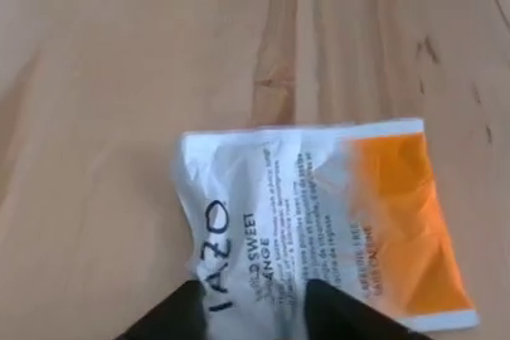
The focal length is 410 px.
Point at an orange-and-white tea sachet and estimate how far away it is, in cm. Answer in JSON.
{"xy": [315, 238], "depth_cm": 9.2}
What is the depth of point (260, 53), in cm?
12.2
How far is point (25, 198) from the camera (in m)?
0.105
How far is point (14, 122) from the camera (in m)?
0.114
